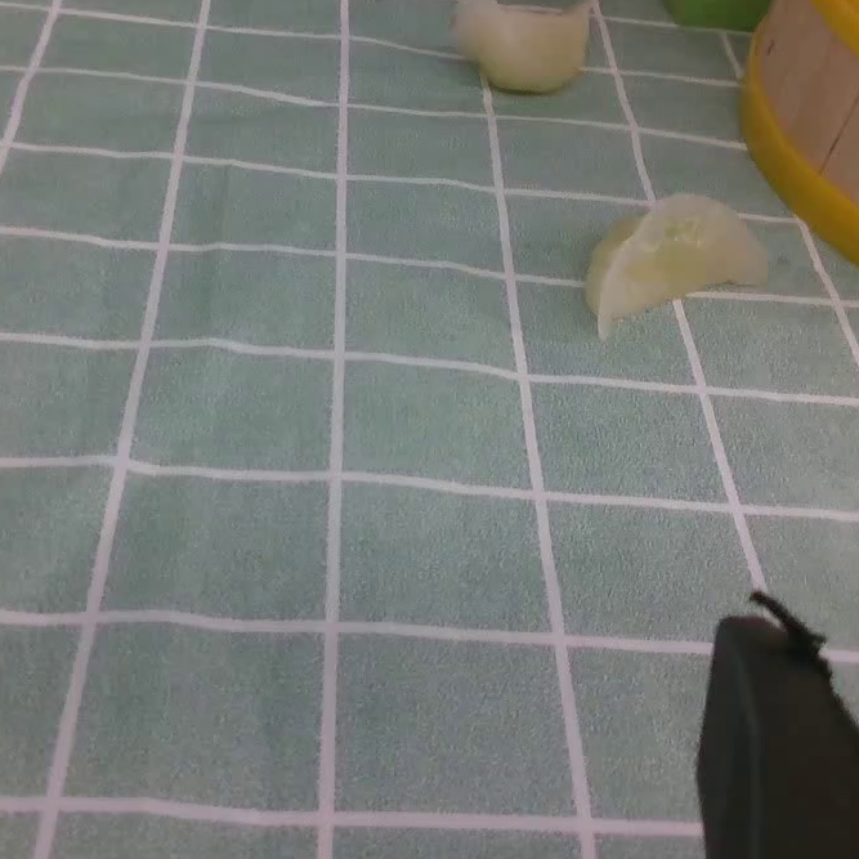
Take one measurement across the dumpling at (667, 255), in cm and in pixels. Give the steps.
Physical size ≈ 2.8 cm
Opposite edges: (650, 208), (683, 298)
Size in the image = √((683 - 650)² + (298 - 208)²) = 96 px
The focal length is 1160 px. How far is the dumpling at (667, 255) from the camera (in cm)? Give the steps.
Distance from the camera = focal length × physical size / size in the image = 1160 × 2.8 / 96 = 33.8 cm
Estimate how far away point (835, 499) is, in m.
0.284
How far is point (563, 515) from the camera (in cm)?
26.8
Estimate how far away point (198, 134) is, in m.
0.351
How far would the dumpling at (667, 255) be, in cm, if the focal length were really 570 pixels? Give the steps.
Distance from the camera = focal length × physical size / size in the image = 570 × 2.8 / 96 = 16.6 cm
